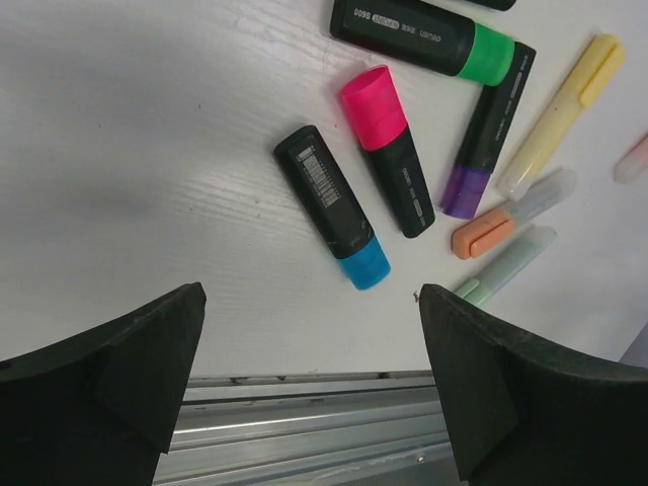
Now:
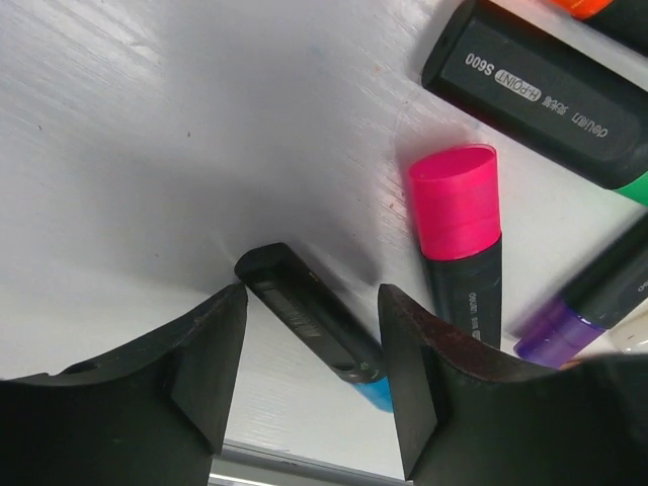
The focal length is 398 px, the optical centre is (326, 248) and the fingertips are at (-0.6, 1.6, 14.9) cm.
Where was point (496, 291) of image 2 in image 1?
[417, 164]
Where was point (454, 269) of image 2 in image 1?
[386, 153]
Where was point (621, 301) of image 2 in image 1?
[490, 150]
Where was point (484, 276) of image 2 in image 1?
[406, 153]
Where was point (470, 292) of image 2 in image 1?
[402, 167]
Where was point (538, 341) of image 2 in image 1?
[455, 198]
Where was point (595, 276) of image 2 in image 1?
[470, 140]
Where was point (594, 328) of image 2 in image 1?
[483, 174]
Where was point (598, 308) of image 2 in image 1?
[480, 159]
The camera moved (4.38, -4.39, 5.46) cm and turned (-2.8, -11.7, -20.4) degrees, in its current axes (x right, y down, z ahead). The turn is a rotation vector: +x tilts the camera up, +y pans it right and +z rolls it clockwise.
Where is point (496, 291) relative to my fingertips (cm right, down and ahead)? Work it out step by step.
In image 1: (417, 164)
Lens distortion: small
Corrected for the turn = (417, 164) rotated by (2.8, 11.7, 20.4) degrees = (538, 192)
Parallax in y = 192 - 291 = -99 px
Pixels from centre = 192 - 248 = -56 px
Depth = (focal length · move down - pixels from centre · move ahead) / parallax = (398 · (-4.39) - (-56) · 5.46) / (-99) = (-1747.22 - (-305.76)) / (-99) = -1441.46 / (-99) = 14.6 cm
Right of the camera = (x - centre x) · depth / focal length = (496 - 326) · 14.6 / 398 = 6.2 cm
Down from the camera = (y - centre y) · depth / focal length = (291 - 248) · 14.6 / 398 = 1.6 cm
From the fingertips = (right, down, depth) - fingertips = (6.2, 1.6, 14.6) - (-0.6, 1.6, 14.9) = (6.8, 0.0, -0.3) cm
Between the fingers? no
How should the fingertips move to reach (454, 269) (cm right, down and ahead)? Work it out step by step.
In image 1: (386, 153)
Lens distortion: small
Corrected for the turn = (386, 153) rotated by (2.8, 11.7, 20.4) degrees = (509, 170)
Parallax in y = 170 - 269 = -99 px
Pixels from centre = 170 - 248 = -78 px
Depth = (focal length · move down - pixels from centre · move ahead) / parallax = (398 · (-4.39) - (-78) · 5.46) / (-99) = (-1747.22 - (-425.88)) / (-99) = -1321.34 / (-99) = 13.3 cm
Right of the camera = (x - centre x) · depth / focal length = (454 - 326) · 13.3 / 398 = 4.3 cm
Down from the camera = (y - centre y) · depth / focal length = (269 - 248) · 13.3 / 398 = 0.7 cm
From the fingertips = (right, down, depth) - fingertips = (4.3, 0.7, 13.3) - (-0.6, 1.6, 14.9) = (4.9, -0.9, -1.6) cm
Between the fingers? no
